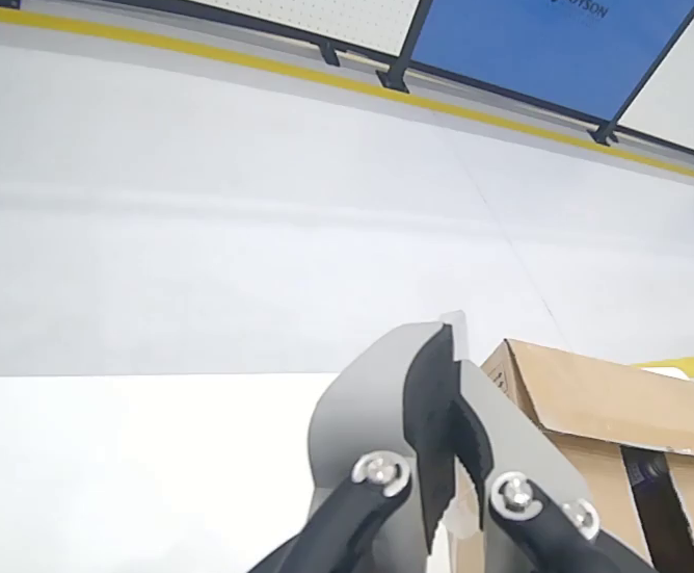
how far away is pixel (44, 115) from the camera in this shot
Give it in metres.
Around 1.667 m.
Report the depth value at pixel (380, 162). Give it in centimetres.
Looks like 200.8 cm.
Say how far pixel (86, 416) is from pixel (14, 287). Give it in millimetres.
Estimated: 942 mm.
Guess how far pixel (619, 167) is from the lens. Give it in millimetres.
2701 mm.
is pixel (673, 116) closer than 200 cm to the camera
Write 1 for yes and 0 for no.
0
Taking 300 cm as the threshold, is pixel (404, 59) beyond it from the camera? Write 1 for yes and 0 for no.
0
